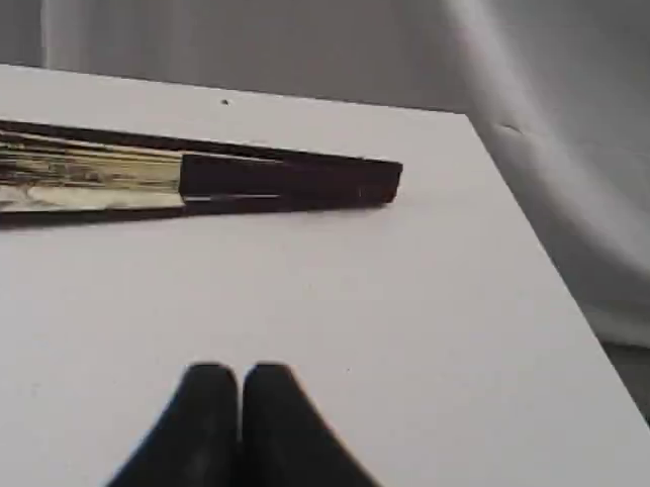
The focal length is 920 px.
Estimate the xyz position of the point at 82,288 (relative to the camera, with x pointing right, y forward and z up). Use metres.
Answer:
(-0.119, 0.444, -0.022)

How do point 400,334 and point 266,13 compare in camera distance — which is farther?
point 266,13

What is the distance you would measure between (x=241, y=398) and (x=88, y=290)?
0.354 metres

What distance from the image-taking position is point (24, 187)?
492 millimetres

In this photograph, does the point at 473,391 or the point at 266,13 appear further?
the point at 266,13

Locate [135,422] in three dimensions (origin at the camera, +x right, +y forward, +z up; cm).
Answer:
(-7.8, 37.7, -7.4)

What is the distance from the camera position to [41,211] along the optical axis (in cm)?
48.0

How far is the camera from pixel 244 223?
20.57 inches

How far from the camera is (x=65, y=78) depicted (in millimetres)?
647

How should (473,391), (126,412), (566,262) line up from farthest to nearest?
1. (566,262)
2. (473,391)
3. (126,412)

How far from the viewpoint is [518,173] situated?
1506 millimetres

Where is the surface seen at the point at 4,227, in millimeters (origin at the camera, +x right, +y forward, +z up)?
(-170, 474, 8)

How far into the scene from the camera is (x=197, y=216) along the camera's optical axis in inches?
20.42

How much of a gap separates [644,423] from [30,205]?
319 millimetres

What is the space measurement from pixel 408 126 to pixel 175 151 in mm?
206

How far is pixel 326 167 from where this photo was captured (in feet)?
1.804

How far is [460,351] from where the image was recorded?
1.518ft

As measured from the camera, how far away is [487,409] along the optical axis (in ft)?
1.411

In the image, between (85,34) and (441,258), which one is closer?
(441,258)

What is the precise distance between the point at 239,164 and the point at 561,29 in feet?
3.209

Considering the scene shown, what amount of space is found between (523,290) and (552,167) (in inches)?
40.84

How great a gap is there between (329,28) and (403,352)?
3.016ft

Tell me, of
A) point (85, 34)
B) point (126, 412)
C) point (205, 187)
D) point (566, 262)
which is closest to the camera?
point (126, 412)
